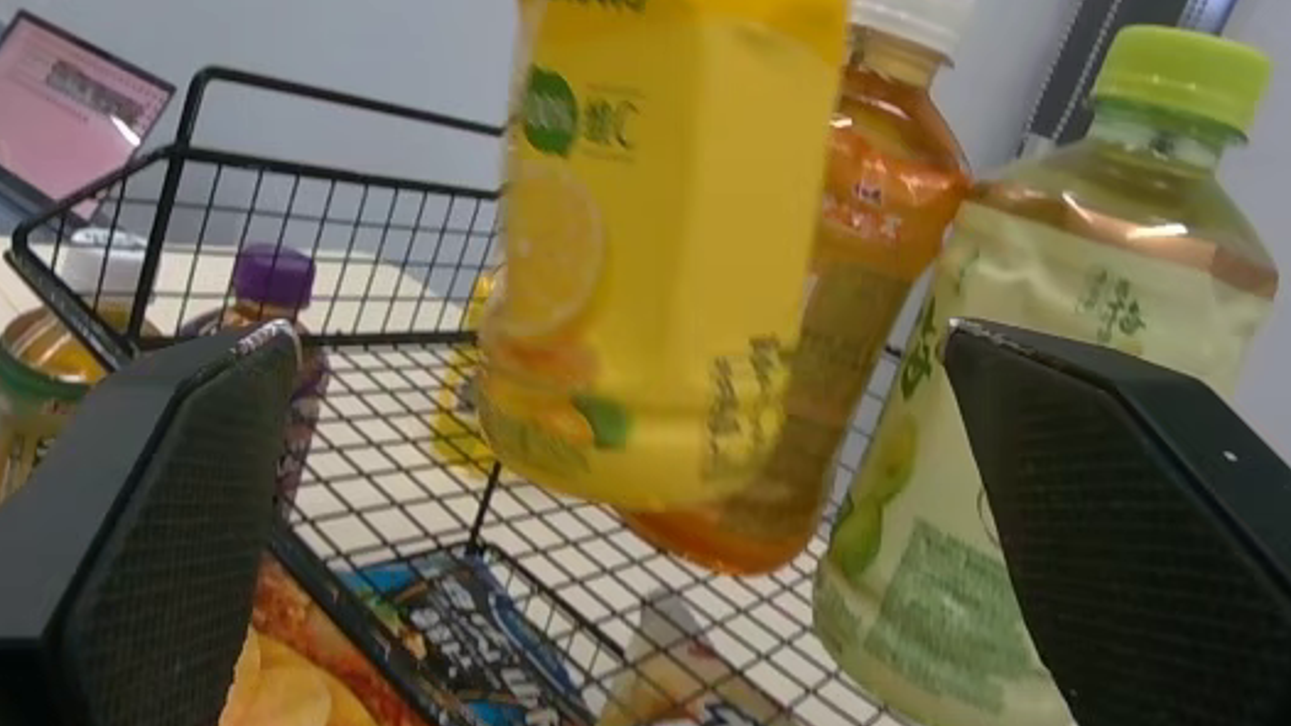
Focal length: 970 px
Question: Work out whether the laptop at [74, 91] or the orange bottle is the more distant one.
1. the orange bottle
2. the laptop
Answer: 2.

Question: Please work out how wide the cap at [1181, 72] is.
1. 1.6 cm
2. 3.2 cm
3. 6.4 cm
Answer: 1.

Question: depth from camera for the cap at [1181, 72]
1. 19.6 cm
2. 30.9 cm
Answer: 1.

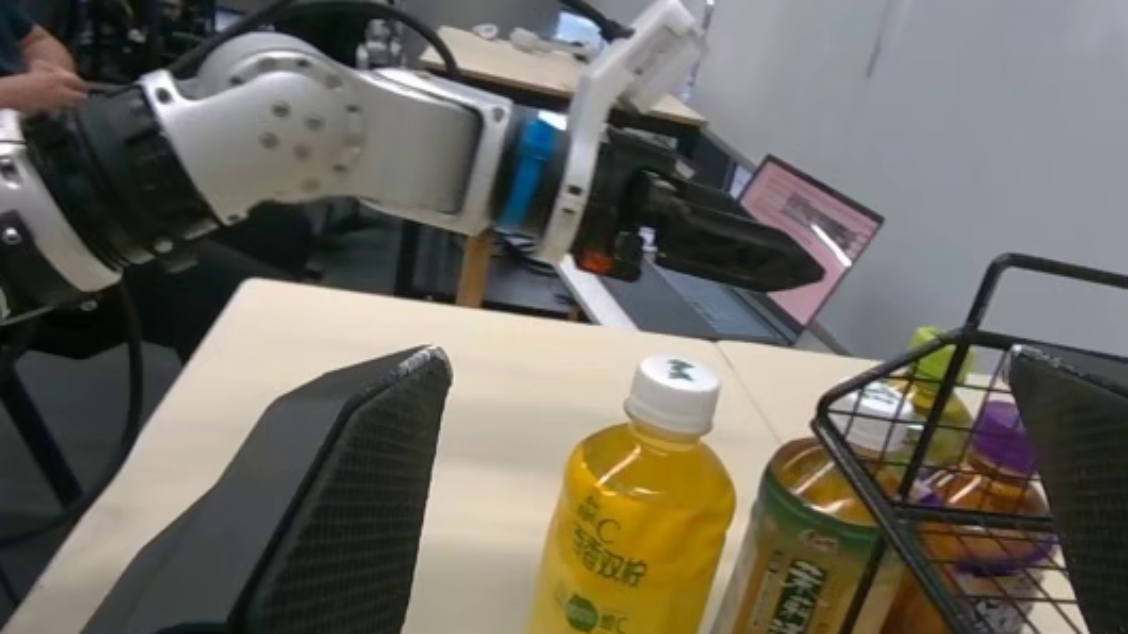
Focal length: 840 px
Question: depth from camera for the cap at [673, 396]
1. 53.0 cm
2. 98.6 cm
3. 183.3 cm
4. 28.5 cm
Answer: 4.

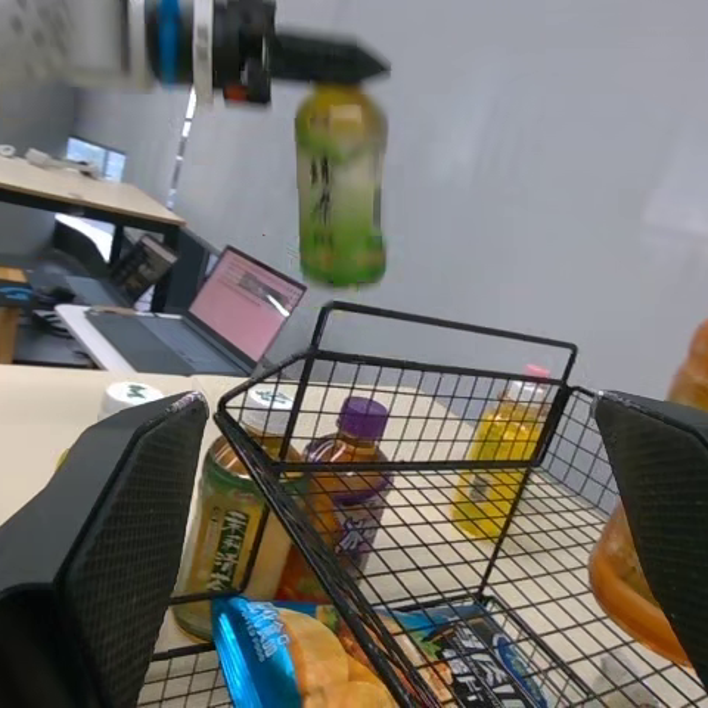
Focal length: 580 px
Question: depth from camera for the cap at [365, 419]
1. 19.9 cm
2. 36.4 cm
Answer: 2.

